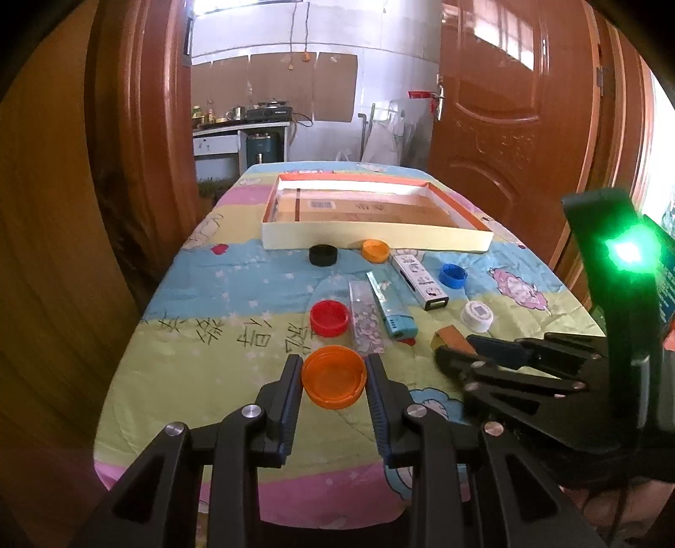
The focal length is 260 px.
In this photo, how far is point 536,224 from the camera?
555 millimetres

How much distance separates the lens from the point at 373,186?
0.47 m

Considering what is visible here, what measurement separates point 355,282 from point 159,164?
26.2cm

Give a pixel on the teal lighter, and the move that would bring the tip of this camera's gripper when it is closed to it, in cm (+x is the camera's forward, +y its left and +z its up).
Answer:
(390, 310), offset (7.7, -4.5, 2.3)

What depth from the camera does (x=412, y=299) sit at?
232mm

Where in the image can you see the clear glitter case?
[366,322]

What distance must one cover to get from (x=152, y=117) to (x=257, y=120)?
1560 millimetres

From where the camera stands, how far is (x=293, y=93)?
164.8 cm

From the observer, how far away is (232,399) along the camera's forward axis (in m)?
0.14

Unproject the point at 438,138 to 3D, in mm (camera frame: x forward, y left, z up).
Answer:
(983, -477, 728)

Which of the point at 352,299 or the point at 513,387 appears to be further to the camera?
the point at 352,299

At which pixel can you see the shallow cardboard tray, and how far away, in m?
(371, 236), 0.289 m

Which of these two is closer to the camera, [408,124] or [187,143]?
[187,143]

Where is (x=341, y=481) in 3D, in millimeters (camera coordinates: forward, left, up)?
(114, -3, -101)

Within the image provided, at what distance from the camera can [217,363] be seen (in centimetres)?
16.3

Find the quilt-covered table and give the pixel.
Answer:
(177,350)

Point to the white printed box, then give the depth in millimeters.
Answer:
(417, 278), 242 millimeters

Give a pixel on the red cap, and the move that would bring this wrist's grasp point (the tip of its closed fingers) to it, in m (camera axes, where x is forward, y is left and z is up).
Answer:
[330,318], offset (0.070, 0.004, 0.017)

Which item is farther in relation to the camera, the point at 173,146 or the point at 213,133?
the point at 213,133

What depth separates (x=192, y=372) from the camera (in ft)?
0.51

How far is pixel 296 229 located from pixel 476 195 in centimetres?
84.1

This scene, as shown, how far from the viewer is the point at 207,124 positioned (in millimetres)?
1309

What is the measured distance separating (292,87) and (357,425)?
2.35m
